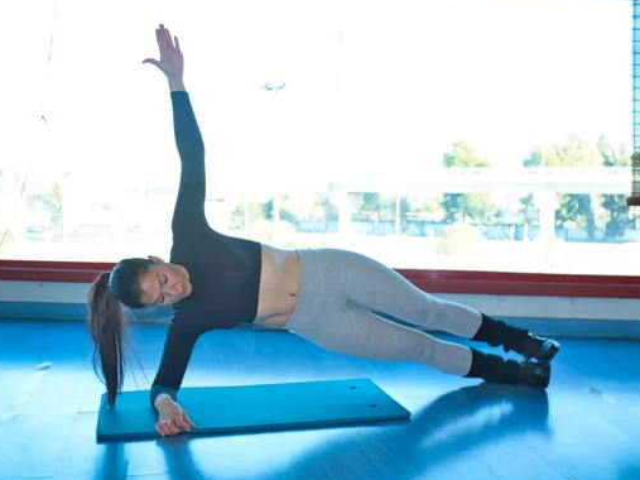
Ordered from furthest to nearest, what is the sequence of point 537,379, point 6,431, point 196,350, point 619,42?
point 619,42 > point 196,350 > point 537,379 > point 6,431

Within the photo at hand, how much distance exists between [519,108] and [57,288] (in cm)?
314

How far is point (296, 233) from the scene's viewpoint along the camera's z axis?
467 centimetres

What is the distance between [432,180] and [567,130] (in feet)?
3.02

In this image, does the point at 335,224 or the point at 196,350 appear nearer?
the point at 196,350

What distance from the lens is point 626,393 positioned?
293 cm

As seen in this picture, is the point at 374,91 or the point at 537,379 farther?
the point at 374,91

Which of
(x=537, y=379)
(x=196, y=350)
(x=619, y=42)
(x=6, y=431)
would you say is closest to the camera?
(x=6, y=431)

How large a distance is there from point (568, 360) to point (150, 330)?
2350mm

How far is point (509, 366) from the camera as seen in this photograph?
2.95 metres

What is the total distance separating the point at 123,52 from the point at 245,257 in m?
2.63

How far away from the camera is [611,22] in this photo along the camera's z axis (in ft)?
14.5

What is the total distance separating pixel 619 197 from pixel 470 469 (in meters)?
3.05

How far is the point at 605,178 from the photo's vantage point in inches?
178

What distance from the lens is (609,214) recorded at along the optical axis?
452cm

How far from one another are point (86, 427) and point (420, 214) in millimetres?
2785

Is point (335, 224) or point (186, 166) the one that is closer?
point (186, 166)

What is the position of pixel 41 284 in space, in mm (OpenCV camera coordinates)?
(-1719, 276, 4325)

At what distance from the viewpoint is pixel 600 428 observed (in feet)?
7.99

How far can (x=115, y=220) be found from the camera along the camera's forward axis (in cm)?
464

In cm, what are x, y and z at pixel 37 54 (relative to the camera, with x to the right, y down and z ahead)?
(-180, -118, 447)

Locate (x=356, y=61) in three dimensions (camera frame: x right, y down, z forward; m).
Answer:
(0.23, -1.15, 4.50)

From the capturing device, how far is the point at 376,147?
457 cm
